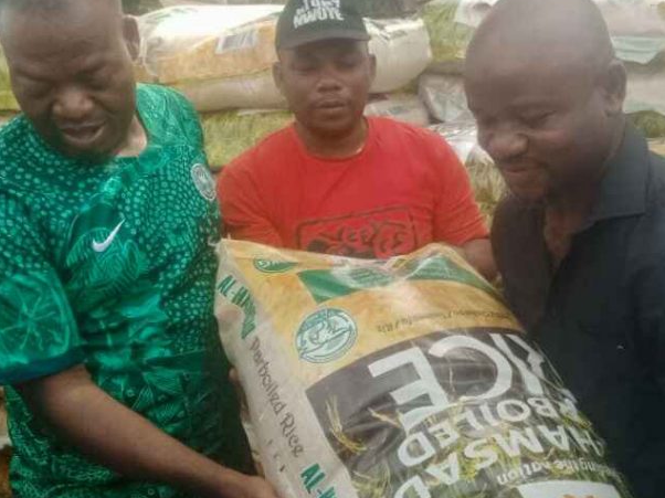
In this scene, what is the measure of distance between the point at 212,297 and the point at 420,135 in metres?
0.82

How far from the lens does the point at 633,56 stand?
3408 millimetres

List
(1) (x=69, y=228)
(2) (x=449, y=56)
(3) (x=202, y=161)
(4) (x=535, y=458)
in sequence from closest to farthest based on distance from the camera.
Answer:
(4) (x=535, y=458) < (1) (x=69, y=228) < (3) (x=202, y=161) < (2) (x=449, y=56)

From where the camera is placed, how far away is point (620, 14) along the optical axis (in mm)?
3595

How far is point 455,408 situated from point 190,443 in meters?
0.55

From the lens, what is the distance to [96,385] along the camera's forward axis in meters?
1.41

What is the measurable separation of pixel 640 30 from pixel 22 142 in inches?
112

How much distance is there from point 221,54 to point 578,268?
257cm

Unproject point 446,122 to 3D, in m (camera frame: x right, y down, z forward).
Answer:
(0.47, -0.52, 3.65)

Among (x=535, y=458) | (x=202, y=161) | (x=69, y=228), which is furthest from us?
(x=202, y=161)

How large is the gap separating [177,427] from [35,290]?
339mm

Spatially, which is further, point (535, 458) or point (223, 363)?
point (223, 363)

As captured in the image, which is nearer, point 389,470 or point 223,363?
point 389,470

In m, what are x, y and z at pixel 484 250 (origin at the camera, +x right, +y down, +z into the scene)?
(0.31, 0.00, 1.85)

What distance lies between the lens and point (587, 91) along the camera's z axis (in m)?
1.16

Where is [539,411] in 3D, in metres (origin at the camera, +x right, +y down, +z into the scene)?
(0.27, 0.22, 1.19)

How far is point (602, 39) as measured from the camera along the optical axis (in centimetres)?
117

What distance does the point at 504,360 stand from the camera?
125 cm

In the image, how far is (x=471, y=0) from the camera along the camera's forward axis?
12.8 feet

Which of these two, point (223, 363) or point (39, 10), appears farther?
point (223, 363)

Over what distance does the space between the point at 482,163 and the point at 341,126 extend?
3.26 feet

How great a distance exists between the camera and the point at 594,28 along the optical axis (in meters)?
1.16

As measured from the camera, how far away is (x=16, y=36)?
4.42 feet
